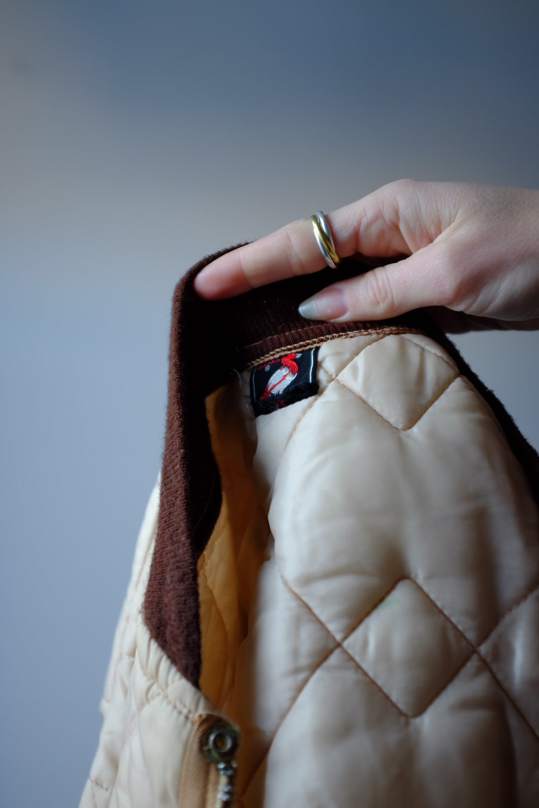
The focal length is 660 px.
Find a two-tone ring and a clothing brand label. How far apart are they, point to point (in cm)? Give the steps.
Two-tone ring: pixel (325, 239), depth ≈ 23.1 cm
Clothing brand label: pixel (283, 381), depth ≈ 22.4 cm
Gap across the image ≈ 5.2 cm
Depth gap = 23.1 - 22.4 = 0.7 cm
Straight-line distance = √(gap across the image² + depth gap²) = √(5.2² + 0.7²) = 5.2 cm
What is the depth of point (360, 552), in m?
0.190
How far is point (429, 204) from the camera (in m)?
0.226
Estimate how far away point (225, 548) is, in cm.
23.4
